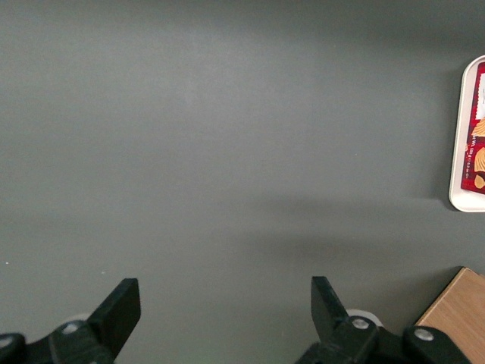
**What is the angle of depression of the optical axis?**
roughly 78°

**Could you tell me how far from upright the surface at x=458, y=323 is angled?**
roughly 2°

